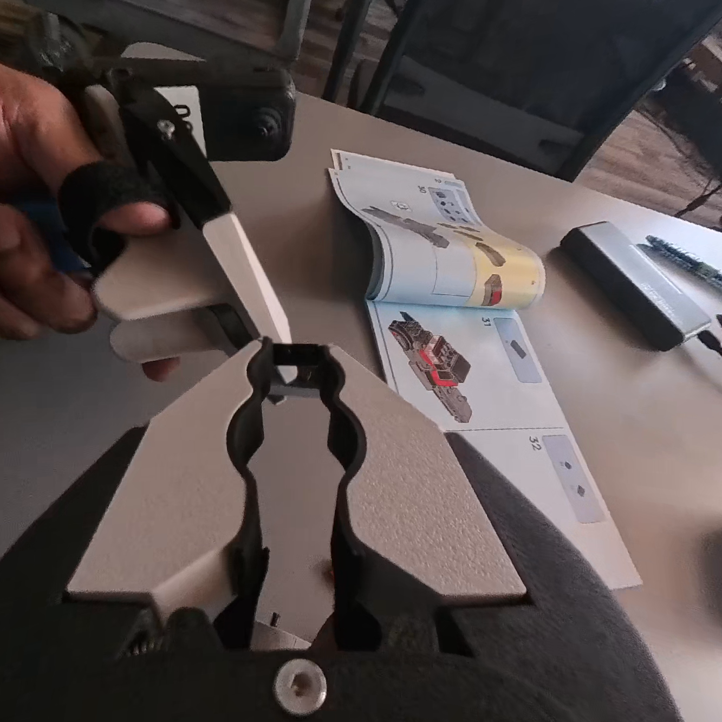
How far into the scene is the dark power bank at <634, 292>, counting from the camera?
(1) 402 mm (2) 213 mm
(1) 402 mm

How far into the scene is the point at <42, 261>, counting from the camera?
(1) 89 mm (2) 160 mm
(2) 160 mm

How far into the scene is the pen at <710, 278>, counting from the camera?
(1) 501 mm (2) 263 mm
(1) 501 mm

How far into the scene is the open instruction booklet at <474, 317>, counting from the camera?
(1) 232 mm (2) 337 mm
(2) 337 mm

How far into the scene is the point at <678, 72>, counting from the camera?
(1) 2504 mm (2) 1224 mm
(2) 1224 mm

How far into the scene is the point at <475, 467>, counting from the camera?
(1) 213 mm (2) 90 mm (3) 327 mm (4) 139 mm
(2) 90 mm

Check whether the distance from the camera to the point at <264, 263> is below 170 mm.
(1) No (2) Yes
(1) No

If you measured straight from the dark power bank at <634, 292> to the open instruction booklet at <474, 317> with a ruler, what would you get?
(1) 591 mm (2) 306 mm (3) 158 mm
(3) 158 mm

